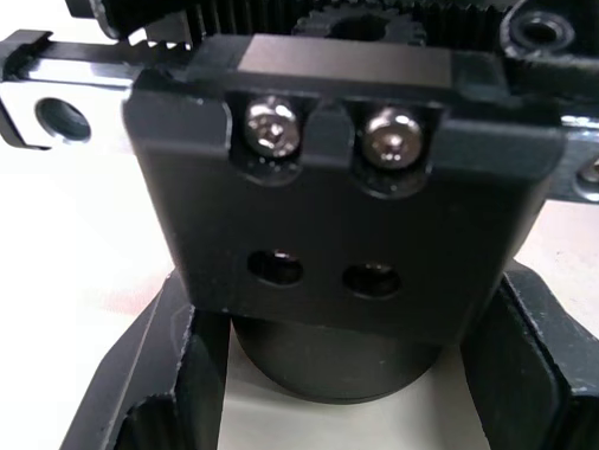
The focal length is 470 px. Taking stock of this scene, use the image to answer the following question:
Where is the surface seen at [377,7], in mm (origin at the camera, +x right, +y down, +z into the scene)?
(10, -28, 60)

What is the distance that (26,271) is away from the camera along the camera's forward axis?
0.105m

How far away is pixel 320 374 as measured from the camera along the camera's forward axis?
0.256ft

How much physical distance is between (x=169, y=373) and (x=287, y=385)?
3.0 cm

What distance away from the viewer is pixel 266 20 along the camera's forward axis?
0.209 ft

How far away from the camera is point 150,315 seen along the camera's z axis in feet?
0.229

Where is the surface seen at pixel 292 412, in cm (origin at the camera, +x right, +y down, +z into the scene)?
(-0.1, 3.5, 8.7)

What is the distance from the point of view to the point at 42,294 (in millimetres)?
102

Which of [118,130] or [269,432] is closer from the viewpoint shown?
[118,130]

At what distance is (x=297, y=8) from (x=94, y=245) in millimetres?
75

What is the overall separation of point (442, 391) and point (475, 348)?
0.72 inches

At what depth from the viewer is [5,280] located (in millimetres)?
104

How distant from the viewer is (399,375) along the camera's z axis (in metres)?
0.083

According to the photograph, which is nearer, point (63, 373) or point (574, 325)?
point (574, 325)

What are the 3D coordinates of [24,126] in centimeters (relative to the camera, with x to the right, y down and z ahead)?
(-3.7, -1.3, 6.3)

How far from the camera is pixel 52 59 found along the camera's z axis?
6.2 cm

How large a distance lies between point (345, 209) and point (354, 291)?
0.012m

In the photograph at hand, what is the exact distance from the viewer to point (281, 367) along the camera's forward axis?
8.0 cm

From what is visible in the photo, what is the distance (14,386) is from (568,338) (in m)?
0.096

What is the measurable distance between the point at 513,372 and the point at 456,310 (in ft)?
0.062
